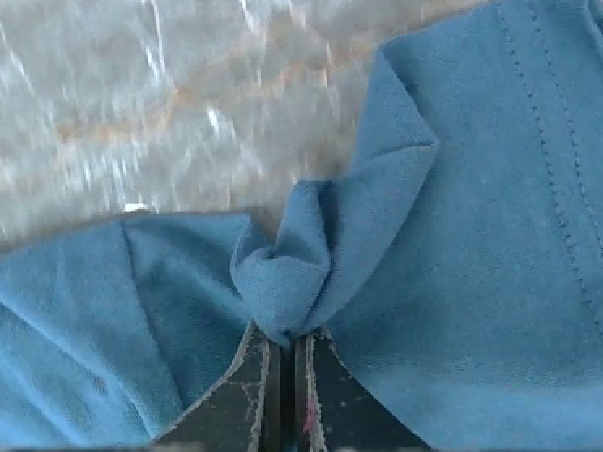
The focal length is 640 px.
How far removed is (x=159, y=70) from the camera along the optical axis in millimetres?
144

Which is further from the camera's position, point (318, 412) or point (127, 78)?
point (127, 78)

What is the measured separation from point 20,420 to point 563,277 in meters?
0.14

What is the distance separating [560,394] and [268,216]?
79 millimetres

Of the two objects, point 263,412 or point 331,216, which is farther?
point 331,216

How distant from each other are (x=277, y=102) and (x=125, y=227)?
4.7 cm

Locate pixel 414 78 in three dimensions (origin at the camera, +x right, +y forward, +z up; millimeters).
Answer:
(24, 137, 32)

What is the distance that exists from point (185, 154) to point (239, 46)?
27mm

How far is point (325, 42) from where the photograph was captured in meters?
0.14

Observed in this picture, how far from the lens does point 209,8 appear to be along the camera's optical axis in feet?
0.46

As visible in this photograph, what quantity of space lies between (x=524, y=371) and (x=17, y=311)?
121mm

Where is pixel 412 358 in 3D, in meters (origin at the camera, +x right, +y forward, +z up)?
(0.026, 0.146, -0.031)

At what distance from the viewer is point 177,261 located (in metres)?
0.15

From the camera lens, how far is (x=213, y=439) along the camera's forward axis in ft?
0.26

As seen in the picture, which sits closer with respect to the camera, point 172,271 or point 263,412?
point 263,412

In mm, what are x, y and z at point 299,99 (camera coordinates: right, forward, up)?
(-1, 142, 28)

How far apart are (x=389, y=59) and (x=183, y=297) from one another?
7.2cm

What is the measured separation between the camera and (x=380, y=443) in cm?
7.7

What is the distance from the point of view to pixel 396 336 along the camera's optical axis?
14.6cm

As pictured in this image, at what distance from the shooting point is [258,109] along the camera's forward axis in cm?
14.3

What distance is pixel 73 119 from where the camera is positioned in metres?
0.15
